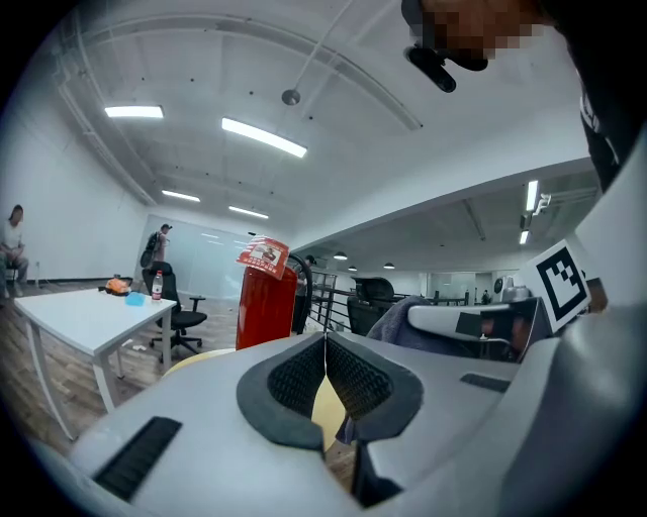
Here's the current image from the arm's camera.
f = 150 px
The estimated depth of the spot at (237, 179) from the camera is 13 ft.
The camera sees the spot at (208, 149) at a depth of 9 ft.
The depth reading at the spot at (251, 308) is 1 ft.
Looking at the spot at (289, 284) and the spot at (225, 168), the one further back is the spot at (225, 168).
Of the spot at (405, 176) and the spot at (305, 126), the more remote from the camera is the spot at (305, 126).
